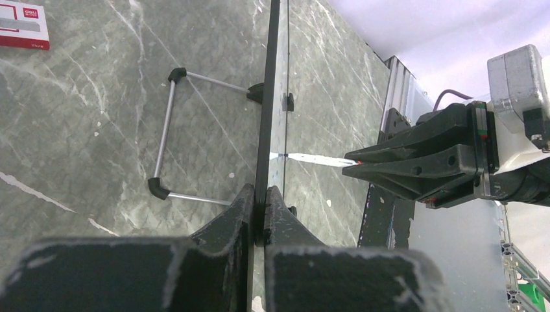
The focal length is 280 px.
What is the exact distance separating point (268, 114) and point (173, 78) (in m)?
0.229

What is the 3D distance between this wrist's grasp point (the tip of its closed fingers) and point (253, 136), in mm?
228

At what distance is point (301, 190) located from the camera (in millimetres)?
391

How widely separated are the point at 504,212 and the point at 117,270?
3.411ft

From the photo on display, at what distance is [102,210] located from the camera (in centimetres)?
24.9

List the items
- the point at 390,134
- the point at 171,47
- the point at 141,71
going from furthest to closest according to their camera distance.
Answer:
1. the point at 390,134
2. the point at 171,47
3. the point at 141,71

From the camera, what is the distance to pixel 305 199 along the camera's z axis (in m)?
0.390

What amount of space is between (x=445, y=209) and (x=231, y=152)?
0.514 m

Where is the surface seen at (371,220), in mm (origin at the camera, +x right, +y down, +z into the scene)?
(158, 102, 453)

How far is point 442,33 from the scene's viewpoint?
0.633 metres

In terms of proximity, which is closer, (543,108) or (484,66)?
(543,108)

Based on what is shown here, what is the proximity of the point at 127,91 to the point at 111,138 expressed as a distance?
0.056 m

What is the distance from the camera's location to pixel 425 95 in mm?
737

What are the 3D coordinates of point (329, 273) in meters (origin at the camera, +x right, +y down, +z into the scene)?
(0.006, 0.013, 0.032)

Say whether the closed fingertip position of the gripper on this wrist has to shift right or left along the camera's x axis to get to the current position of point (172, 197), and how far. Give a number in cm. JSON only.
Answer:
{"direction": "left", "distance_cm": 9.8}

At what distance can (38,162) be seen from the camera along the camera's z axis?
0.765ft

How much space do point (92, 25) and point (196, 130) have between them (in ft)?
0.503

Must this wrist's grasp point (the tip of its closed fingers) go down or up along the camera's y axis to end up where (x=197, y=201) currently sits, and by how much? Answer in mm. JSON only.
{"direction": "down", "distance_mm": 29}

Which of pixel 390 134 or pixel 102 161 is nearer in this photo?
pixel 102 161

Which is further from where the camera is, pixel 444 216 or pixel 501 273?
pixel 501 273

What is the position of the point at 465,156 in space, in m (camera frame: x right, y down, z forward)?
(0.142, -0.001, 0.206)

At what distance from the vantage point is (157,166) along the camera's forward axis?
286 mm

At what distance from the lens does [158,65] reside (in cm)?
32.4

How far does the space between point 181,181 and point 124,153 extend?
0.062m

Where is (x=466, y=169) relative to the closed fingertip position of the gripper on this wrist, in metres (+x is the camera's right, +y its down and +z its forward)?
(0.147, -0.009, 0.054)

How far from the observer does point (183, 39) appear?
355mm

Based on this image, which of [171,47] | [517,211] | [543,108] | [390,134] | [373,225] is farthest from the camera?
[517,211]
